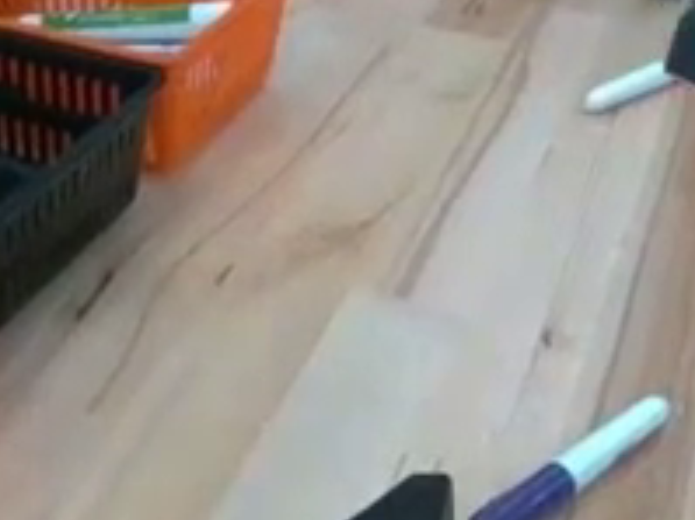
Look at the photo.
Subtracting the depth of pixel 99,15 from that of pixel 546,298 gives -133 mm.
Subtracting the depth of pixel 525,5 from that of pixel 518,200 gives -151 mm.
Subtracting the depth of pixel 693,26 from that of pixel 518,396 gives 121 mm.
